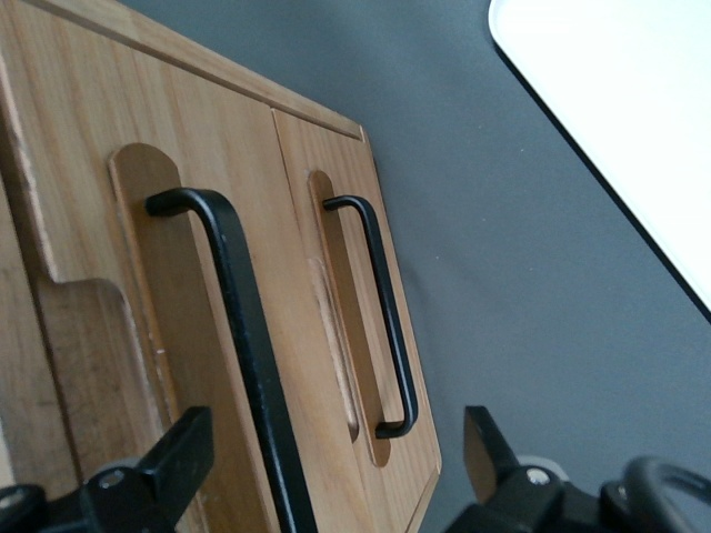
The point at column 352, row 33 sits 0.402m from the camera.
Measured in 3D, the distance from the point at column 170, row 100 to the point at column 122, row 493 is 0.146m.
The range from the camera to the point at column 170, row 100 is 0.174m.
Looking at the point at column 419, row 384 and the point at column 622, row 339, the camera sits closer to the point at column 622, row 339.
